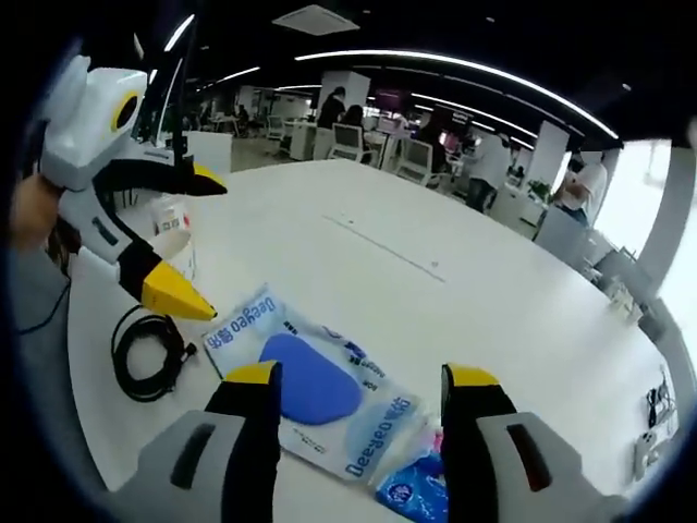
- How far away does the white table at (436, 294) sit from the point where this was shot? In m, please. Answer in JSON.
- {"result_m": 0.348}
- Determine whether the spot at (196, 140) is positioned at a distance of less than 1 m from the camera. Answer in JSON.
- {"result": false}
